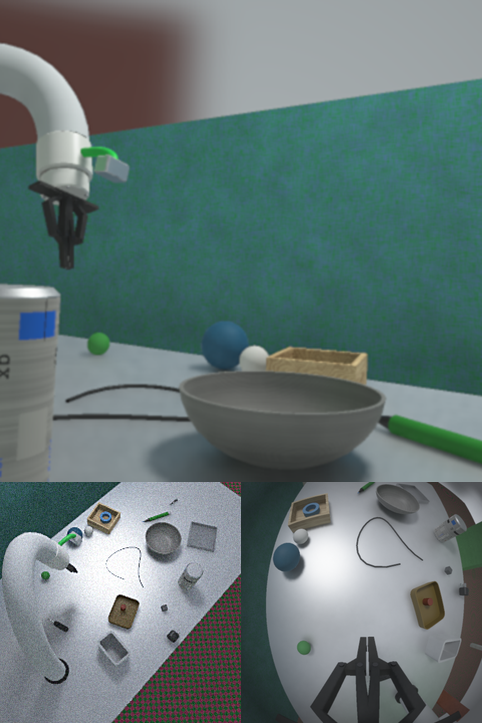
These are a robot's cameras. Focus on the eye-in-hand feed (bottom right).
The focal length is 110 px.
- Between the spot at (357, 564) and the ball located at (303, 647), which is further from where the shot was taken?
Options: the ball located at (303, 647) | the spot at (357, 564)
- the spot at (357, 564)
- From where this photo was taken, how far away is the cylinder located at (427, 601)?
Options: 121.1 centimeters | 25.1 centimeters | 266.0 centimeters | 55.1 centimeters
- 25.1 centimeters
- How far into the scene is the spot at (296, 508), counting from the camera?
Options: 10.5 centimeters | 40.2 centimeters | 20.6 centimeters
- 20.6 centimeters
